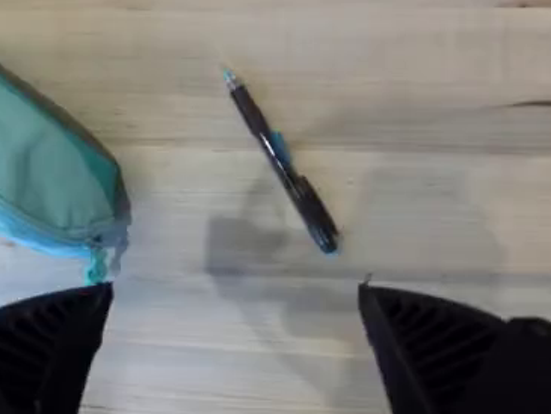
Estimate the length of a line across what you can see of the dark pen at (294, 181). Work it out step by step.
Real span ≈ 14.4 cm
Edges: (229, 68), (335, 251)
Span in pixels = √((335 - 229)² + (251 - 68)²) = 211 px
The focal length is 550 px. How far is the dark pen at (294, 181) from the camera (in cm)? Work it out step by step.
Depth = focal length · real span / span in pixels = 550 · 14.4 / 211 = 37.5 cm
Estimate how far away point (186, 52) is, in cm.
37.9
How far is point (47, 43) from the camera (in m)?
0.389
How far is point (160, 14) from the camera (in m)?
0.377
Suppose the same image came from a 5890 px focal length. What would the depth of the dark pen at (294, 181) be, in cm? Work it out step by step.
Depth = focal length · real span / span in pixels = 5890 · 14.4 / 211 = 402.0 cm
